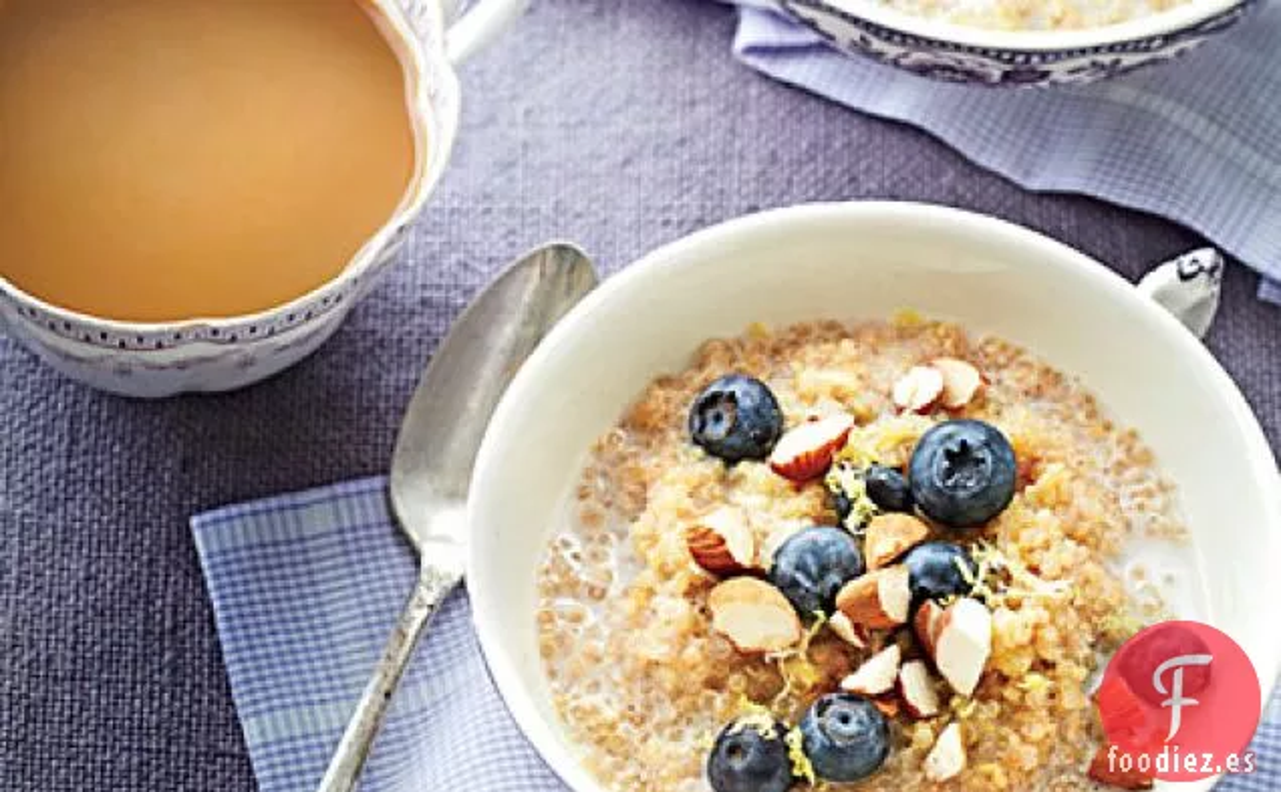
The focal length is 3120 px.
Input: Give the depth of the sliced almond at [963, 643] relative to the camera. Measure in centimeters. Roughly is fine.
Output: The sliced almond at [963, 643] has a depth from the camera of 48 centimeters.
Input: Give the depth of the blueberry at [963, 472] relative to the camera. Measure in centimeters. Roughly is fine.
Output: The blueberry at [963, 472] has a depth from the camera of 49 centimeters.
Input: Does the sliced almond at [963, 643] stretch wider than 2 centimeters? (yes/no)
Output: No.
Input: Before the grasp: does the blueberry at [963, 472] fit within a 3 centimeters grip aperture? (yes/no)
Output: Yes.
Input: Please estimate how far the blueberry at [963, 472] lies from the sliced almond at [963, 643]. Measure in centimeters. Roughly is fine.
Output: Taking depth into account, the blueberry at [963, 472] and the sliced almond at [963, 643] are 3 centimeters apart.
